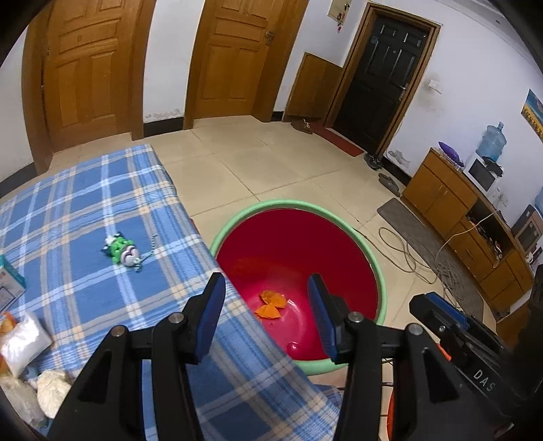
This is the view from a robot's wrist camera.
**Between pixel [369, 94] and pixel [223, 152], which is further from where the shot was taken? Reply in plain English.**
The more distant is pixel [369, 94].

**From this vantage point, how far off is pixel [326, 139]? I need it in feet. Roughly is fine. Reply in plain English.**
7 ft from the camera.

**Range to pixel [253, 248]? I need it in feet. Roughly is fine. Reply in plain English.**
Estimated at 1 ft.

**Please report the distance between the lens and pixel [287, 183]. I need it in feet. Roughly is fine. Reply in plain English.**
About 4 ft from the camera.

**Need to know if pixel [217, 230] is further from the camera than pixel [141, 101]. Write 1 for yes and 0 for no.**
0

**Q: distance between pixel [141, 101] and pixel [287, 183]? I need it in feet. Roughly is fine. Reply in plain English.**
Close to 4 ft.

